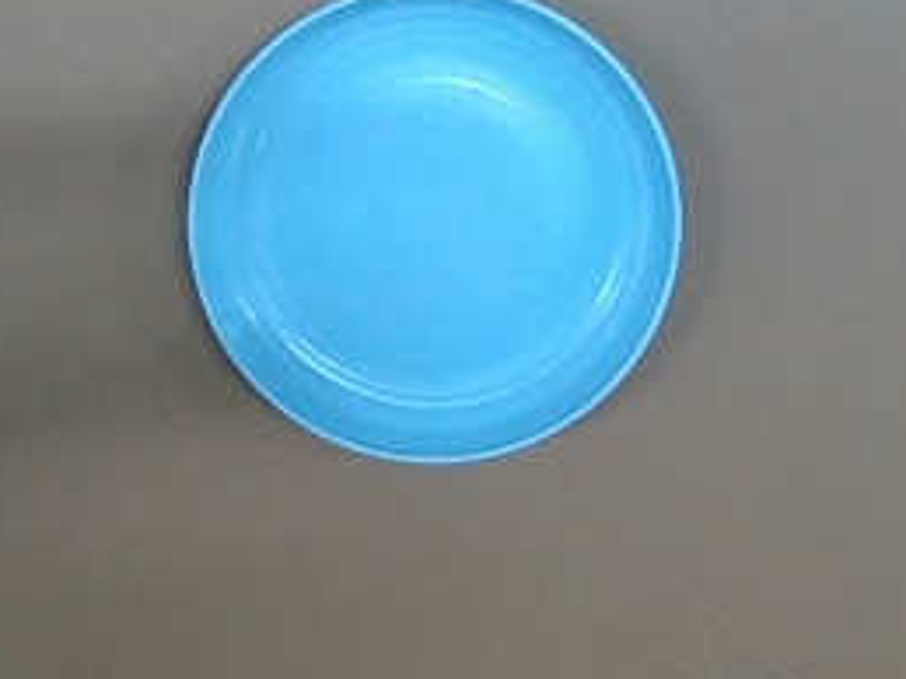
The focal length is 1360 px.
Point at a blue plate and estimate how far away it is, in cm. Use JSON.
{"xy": [435, 187], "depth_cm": 55.6}
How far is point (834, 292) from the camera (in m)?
0.566
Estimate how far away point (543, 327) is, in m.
0.568
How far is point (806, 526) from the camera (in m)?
0.589
